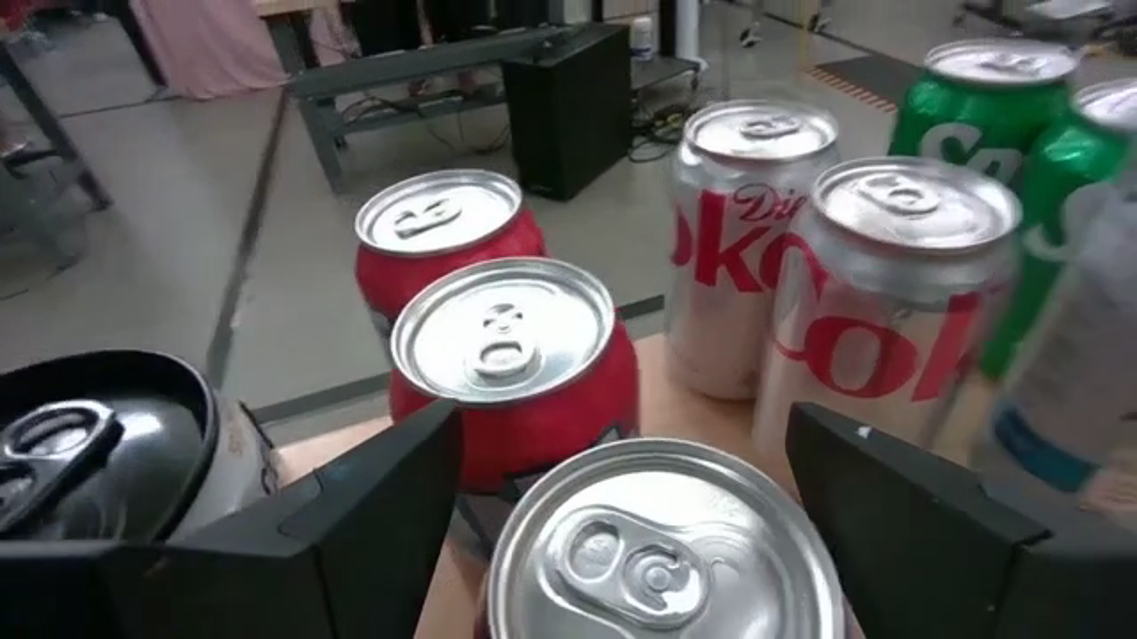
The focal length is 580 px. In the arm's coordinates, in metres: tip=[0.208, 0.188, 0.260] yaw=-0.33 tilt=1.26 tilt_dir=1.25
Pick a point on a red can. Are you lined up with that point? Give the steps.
Red can: pixel (661, 544)
Going straight down, the gripper lands at: (626, 427)
Offset right in the image ≈ 0.004 m
Offset up in the image ≈ -0.023 m
Image right, in the arm's axes = (cos(yaw), sin(yaw)) = (cos(-0.33), sin(-0.33)) = (0.946, -0.324)
Image up, in the arm's axes = (-sin(yaw), cos(yaw)) = (0.324, 0.946)
Move = offset right × image right + offset up × image up = 0.004 × (0.946, -0.324) + (-0.023) × (0.324, 0.946) = (-0.004, -0.023) m
New position = tip + move = (0.208, 0.188) + (-0.004, -0.023) = (0.204, 0.165) m
Distance to move = √((-0.004)² + (-0.023)²) = 0.023 m
Lined up (within 0.02 m)? 0.023 ≥ 0.02, so no
